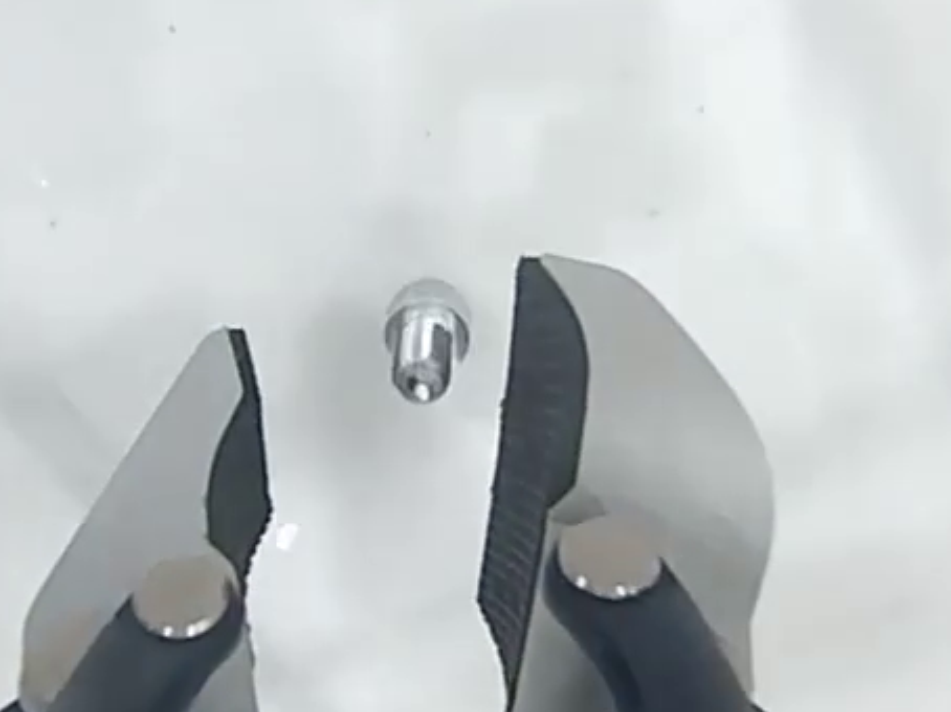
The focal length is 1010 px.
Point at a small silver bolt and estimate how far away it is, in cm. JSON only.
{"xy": [415, 342], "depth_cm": 15.2}
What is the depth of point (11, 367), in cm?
16.3
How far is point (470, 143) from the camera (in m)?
0.143
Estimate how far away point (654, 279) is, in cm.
15.2
